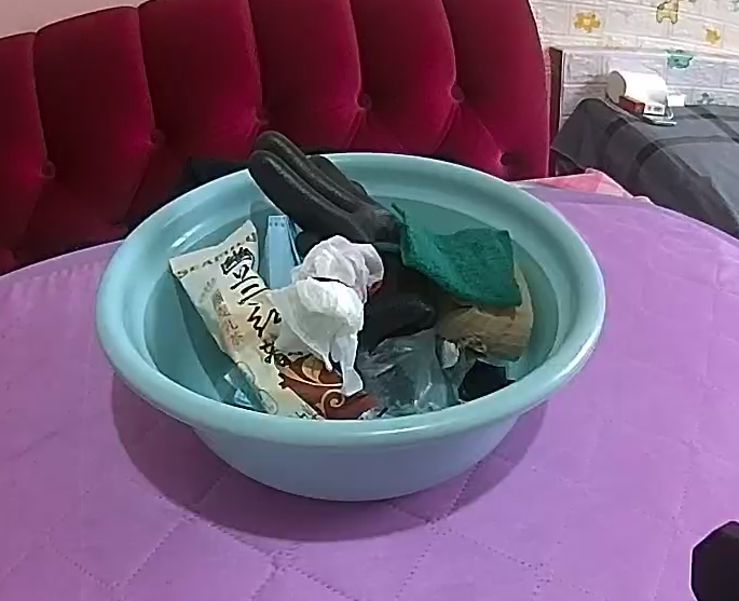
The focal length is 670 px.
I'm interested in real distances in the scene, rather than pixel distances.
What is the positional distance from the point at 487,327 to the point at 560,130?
1.22m

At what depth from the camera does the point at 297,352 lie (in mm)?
355

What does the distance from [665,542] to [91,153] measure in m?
1.01

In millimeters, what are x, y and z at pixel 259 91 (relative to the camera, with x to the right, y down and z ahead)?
(-175, -364, 1091)

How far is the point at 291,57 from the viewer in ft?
3.56

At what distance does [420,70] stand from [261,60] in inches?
10.81

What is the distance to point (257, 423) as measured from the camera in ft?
0.84

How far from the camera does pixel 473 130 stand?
1202 millimetres

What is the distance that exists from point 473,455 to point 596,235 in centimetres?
29.9

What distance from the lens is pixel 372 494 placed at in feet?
1.04

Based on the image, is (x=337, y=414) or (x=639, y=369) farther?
(x=639, y=369)

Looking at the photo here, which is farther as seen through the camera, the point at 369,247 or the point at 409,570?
the point at 369,247

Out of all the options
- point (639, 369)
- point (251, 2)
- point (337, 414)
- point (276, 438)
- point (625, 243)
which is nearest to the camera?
point (276, 438)

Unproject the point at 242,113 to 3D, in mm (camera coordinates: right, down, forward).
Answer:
(-204, -322, 1086)

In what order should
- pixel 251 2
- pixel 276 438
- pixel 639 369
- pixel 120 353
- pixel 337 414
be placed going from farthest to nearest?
pixel 251 2, pixel 639 369, pixel 337 414, pixel 120 353, pixel 276 438

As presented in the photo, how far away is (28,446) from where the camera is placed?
1.186ft

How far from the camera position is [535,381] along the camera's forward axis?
0.27 meters

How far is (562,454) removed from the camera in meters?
0.36

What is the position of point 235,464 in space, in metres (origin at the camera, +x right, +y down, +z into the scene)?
(-0.068, 0.083, 0.325)

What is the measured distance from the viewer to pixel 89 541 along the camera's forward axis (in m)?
0.31

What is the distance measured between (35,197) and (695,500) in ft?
3.42

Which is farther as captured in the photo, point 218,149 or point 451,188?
point 218,149

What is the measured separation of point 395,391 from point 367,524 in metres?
0.09
